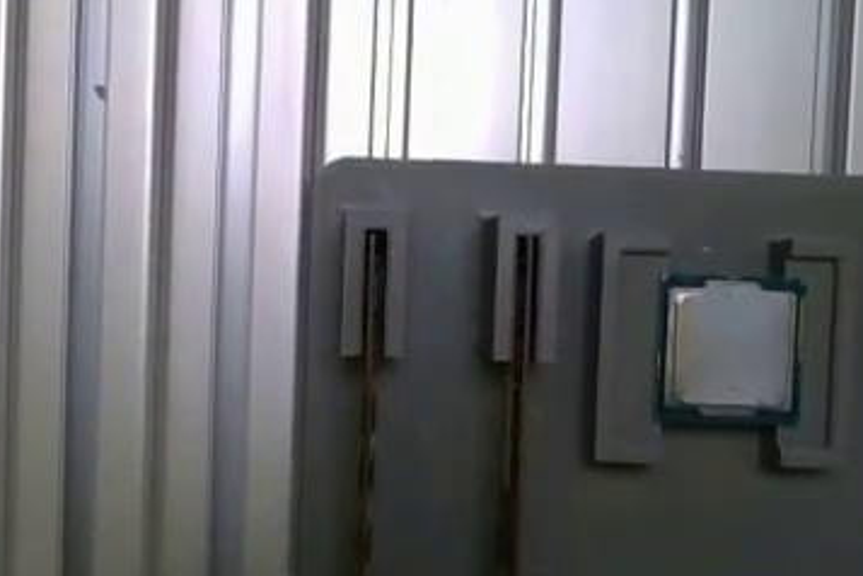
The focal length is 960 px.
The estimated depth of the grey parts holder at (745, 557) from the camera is 250 mm.
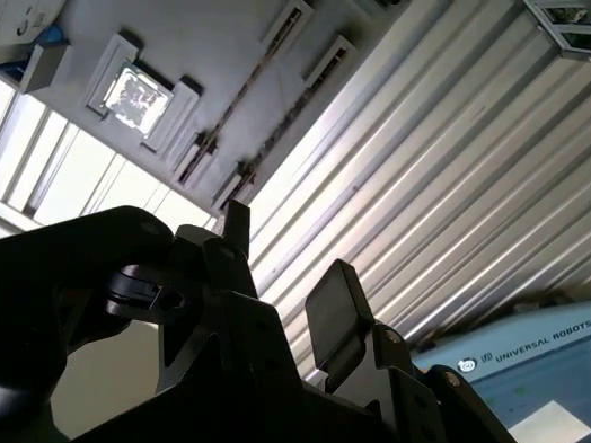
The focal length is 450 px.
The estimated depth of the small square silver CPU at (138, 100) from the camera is 300 mm.
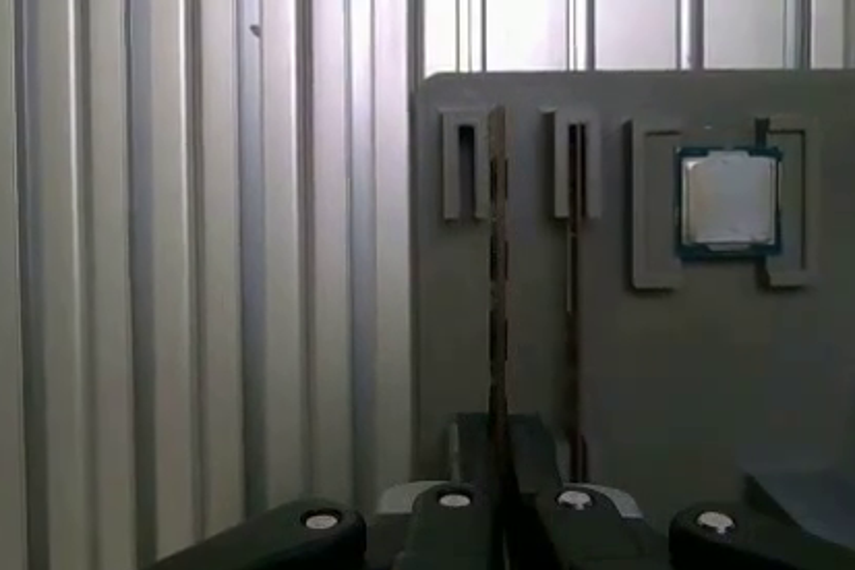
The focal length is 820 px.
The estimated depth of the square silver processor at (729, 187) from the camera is 275 mm.
